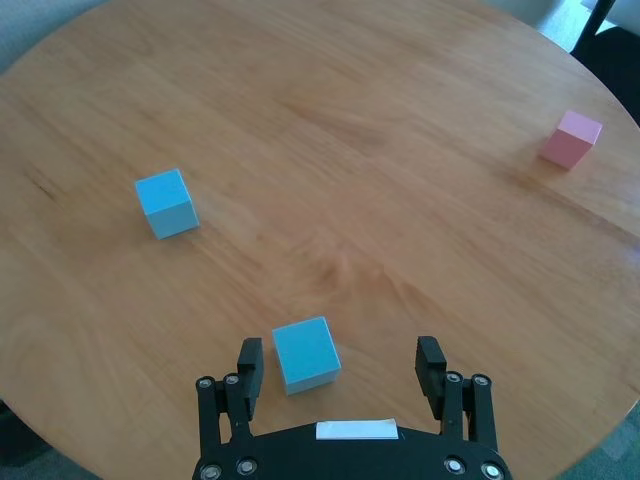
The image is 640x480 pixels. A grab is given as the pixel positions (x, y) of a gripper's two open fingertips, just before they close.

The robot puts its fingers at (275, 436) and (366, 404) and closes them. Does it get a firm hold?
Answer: No

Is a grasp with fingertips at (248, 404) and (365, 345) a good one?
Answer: Yes

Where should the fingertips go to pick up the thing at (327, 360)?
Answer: [[260, 374], [346, 348]]

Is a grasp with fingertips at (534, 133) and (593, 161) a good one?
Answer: Yes

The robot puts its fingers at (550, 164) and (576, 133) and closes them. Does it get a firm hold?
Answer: Yes

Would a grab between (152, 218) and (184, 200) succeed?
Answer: No

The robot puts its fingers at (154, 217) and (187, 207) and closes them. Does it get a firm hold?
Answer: No

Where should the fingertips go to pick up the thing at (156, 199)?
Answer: [[133, 224], [206, 200]]

